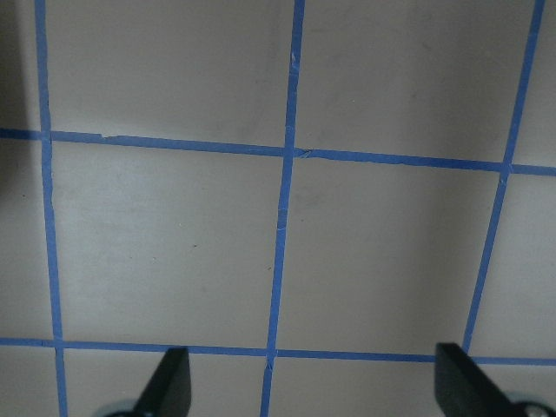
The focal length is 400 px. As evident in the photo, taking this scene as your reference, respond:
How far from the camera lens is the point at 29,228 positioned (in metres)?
0.439

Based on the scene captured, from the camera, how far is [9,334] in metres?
0.469

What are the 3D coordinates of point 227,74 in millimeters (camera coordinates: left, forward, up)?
(53, 412, 139)

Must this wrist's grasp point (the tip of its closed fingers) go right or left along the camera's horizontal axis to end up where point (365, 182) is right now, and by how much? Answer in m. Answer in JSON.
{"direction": "right", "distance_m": 0.083}

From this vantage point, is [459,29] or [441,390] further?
[459,29]

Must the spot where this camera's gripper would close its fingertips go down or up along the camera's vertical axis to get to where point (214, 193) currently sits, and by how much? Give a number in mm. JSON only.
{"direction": "up", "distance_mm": 76}

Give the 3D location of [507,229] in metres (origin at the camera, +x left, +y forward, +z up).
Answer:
(-0.267, 0.471, -0.023)

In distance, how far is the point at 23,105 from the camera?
408mm

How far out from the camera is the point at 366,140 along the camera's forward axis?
1.432 ft

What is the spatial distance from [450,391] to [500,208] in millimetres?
392

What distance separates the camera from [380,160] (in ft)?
1.453

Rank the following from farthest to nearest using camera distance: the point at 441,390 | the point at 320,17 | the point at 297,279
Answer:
the point at 297,279, the point at 320,17, the point at 441,390

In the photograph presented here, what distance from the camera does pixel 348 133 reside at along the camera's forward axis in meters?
0.434

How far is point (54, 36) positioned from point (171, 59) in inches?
4.51

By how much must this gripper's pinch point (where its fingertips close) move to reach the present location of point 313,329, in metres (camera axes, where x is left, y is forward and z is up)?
(-0.029, 0.329, -0.088)

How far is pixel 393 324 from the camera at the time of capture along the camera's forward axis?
0.494 meters

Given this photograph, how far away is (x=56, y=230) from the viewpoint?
1.448 ft

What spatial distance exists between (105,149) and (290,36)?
0.737 ft

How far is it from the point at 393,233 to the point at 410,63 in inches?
7.27

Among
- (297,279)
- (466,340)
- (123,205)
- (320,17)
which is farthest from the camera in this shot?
(466,340)

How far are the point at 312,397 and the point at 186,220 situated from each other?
10.94 inches

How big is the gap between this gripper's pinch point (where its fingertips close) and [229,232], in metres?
0.302

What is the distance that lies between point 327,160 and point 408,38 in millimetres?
148

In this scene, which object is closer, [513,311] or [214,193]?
[214,193]

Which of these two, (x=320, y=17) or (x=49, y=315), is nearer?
(x=320, y=17)

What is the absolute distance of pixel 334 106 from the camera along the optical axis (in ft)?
1.398

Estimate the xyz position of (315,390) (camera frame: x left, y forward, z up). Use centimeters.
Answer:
(-4.6, 51.1, -22.9)
